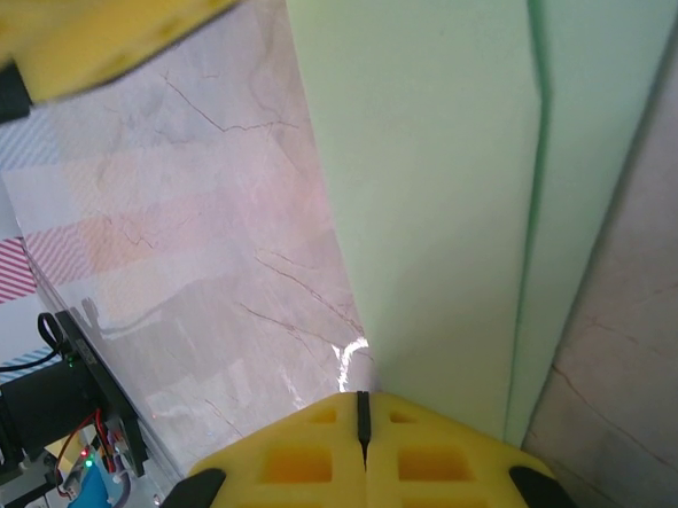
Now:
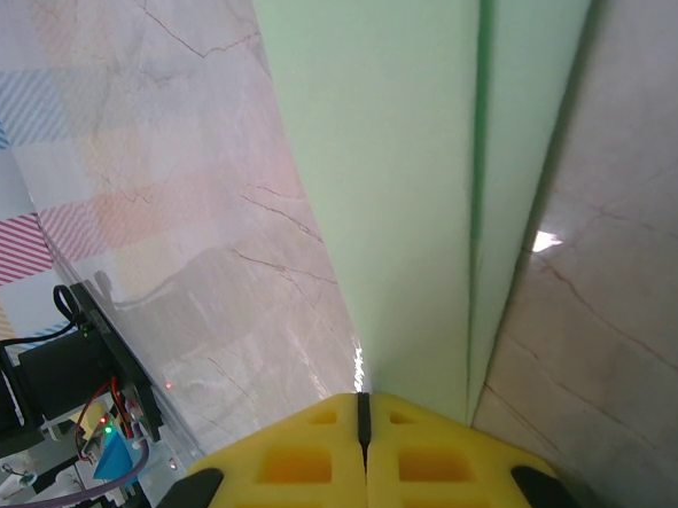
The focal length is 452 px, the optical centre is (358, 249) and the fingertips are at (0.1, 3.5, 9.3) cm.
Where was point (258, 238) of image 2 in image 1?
[268, 297]
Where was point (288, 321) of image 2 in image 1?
[293, 376]
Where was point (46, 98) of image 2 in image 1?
[48, 136]
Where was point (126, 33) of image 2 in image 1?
[144, 96]
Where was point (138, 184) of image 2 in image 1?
[142, 228]
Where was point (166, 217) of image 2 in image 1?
[170, 262]
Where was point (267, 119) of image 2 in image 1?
[285, 196]
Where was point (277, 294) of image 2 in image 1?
[283, 348]
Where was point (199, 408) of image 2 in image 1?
[185, 441]
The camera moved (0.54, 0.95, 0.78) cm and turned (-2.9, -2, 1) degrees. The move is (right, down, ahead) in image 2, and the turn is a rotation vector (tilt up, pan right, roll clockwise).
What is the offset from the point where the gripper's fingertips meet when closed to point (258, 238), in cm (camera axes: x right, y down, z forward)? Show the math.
Match in image 1: (268, 297)
Lens distortion: small
Without the rotation = (268, 297) rotated by (2.9, 2, -1) degrees = (285, 275)
Shift in y = 275 − 238 = 37 px
Pixels from centre = 275 − 249 = 26 px
Depth = (focal length × move down − pixels from centre × move ahead) / shift = (452 × 0.95 − 26 × 0.78) / 37 = (429.4 − 20.28) / 37 = 409.12 / 37 = 11.1 cm
Right of the camera = (x − centre x) × depth / focal length = (258 − 358) × 11.1 / 452 = -2.5 cm
Down from the camera = (y − centre y) × depth / focal length = (238 − 249) × 11.1 / 452 = -0.3 cm
Offset = (right, down, depth) − fingertips = (-2.5, -0.3, 11.1) − (0.1, 3.5, 9.3) = (-2.6, -3.8, 1.8) cm
Between the fingers? no
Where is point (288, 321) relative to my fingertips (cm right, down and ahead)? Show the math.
Match in image 1: (293, 376)
Lens distortion: small
Without the rotation = (293, 376) rotated by (2.9, 2, -1) degrees = (312, 352)
Shift in y = 352 − 321 = 31 px
Pixels from centre = 352 − 249 = 103 px
Depth = (focal length × move down − pixels from centre × move ahead) / shift = (452 × 0.95 − 103 × 0.78) / 31 = (429.4 − 80.34) / 31 = 349.06 / 31 = 11.3 cm
Right of the camera = (x − centre x) × depth / focal length = (288 − 358) × 11.3 / 452 = -1.8 cm
Down from the camera = (y − centre y) × depth / focal length = (321 − 249) × 11.3 / 452 = 1.8 cm
Offset = (right, down, depth) − fingertips = (-1.8, 1.8, 11.3) − (0.1, 3.5, 9.3) = (-1.9, -1.7, 2.0) cm
Between the fingers? no
